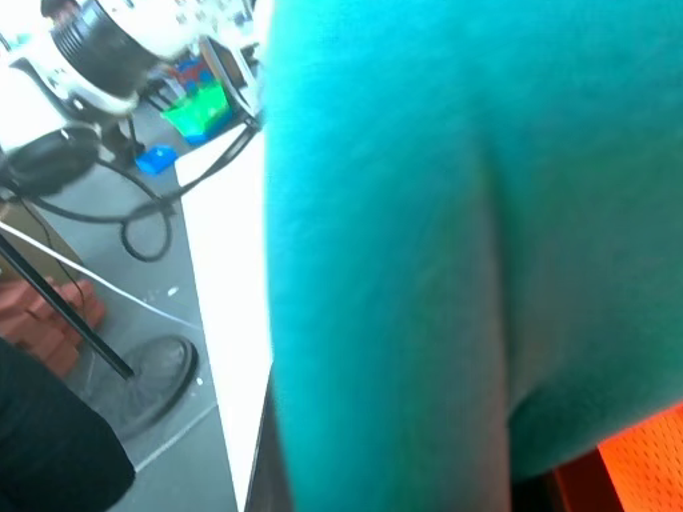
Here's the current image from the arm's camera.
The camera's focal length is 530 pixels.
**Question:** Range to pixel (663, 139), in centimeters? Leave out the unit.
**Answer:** 5.6

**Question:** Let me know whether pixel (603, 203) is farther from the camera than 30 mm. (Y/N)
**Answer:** Y

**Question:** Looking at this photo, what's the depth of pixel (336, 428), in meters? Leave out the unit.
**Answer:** 0.056

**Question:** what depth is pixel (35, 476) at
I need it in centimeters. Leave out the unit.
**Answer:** 67.2

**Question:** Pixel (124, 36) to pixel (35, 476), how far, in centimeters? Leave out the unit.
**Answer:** 61.1

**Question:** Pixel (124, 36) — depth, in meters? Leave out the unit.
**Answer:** 0.292

